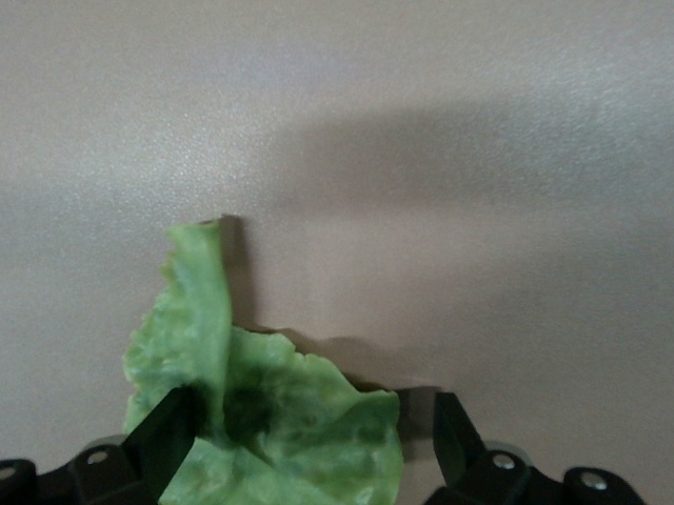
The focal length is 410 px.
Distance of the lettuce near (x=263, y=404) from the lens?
Its depth is about 14.4 cm.
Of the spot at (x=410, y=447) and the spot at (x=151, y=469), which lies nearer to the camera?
The spot at (x=151, y=469) is nearer the lens.
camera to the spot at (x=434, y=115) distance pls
Looks like 12.7 cm.
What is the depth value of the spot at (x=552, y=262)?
Close to 13.4 cm.
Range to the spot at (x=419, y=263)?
Estimated at 13.6 cm.
